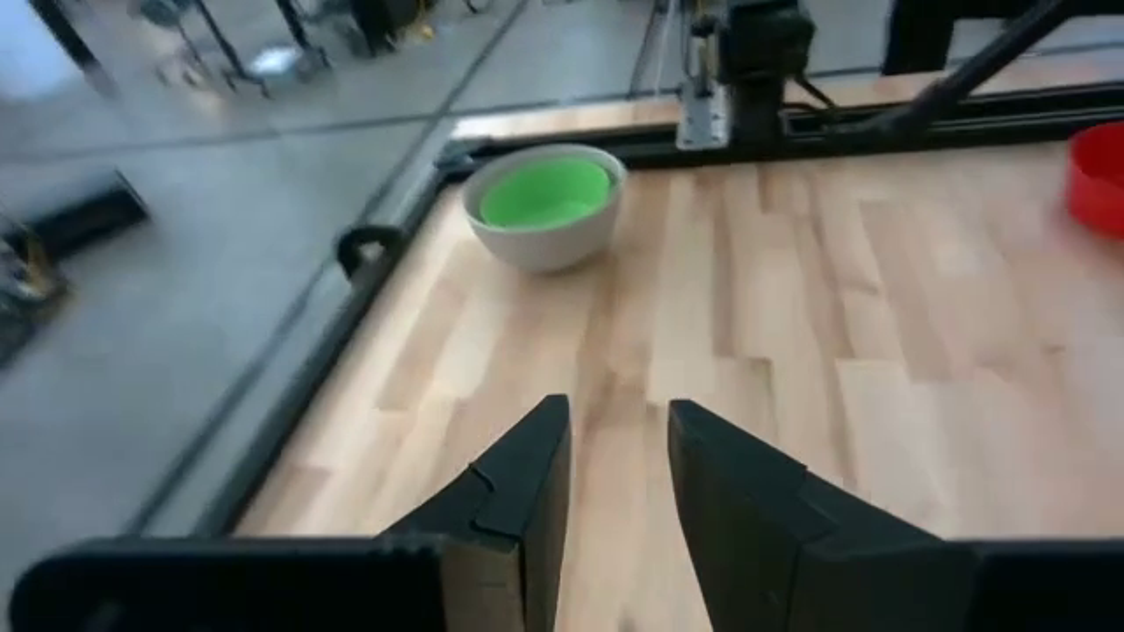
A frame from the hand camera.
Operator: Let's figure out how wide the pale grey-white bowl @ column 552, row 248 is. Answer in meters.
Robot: Approximately 0.142 m.
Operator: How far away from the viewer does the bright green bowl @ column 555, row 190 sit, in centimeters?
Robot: Its depth is about 56.8 cm.
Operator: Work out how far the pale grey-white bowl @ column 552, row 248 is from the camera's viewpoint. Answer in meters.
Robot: Roughly 0.480 m from the viewpoint.
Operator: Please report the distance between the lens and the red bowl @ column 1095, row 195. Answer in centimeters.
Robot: It's 42.9 cm away.
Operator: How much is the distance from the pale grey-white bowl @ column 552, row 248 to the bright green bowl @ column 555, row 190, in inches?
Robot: roughly 4.4 in
